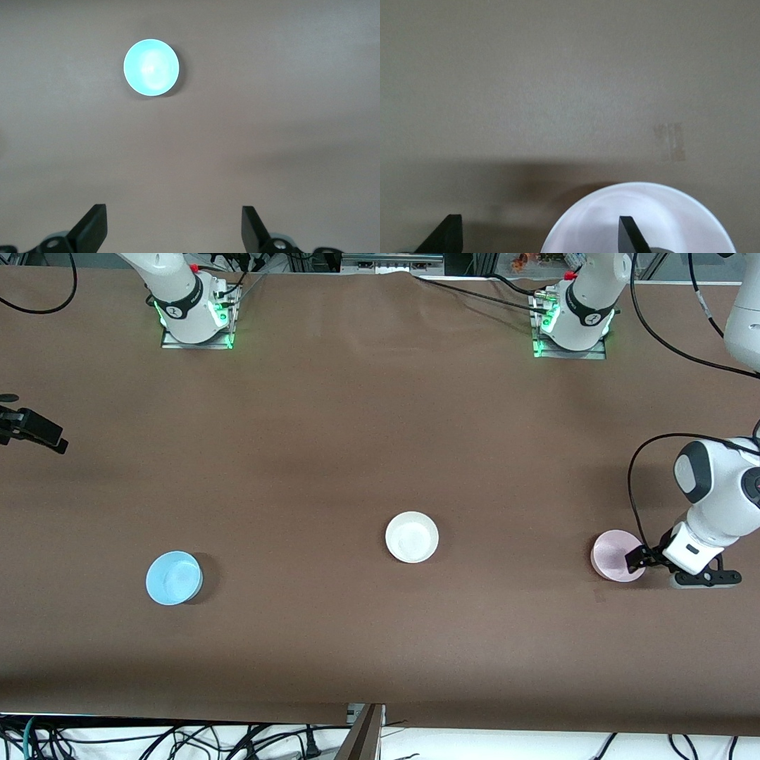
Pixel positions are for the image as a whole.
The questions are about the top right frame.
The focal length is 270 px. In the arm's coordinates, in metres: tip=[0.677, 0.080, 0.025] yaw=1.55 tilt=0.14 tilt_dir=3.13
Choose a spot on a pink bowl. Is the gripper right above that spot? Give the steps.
Pink bowl: pixel (611, 241)
Going straight down, the gripper lands at: (544, 206)
Error right in the image ~ 0.049 m
Error up in the image ~ -0.024 m
Image right, in the arm's axes = (cos(yaw), sin(yaw)) = (cos(1.55), sin(1.55)) = (0.021, 1.000)
Image up, in the arm's axes = (-sin(yaw), cos(yaw)) = (-1.000, 0.021)
Move = error right * image right + error up * image up = 0.049 * (0.021, 1.000) + (-0.024) * (-1.000, 0.021) = (0.025, 0.048) m
Goal = tip + move = (0.677, 0.080) + (0.025, 0.048) = (0.702, 0.128) m
Length of the move = sqrt(0.025**2 + 0.048**2) = 0.054 m
Lined up (within 0.02 m)? 0.054 >= 0.02, so no
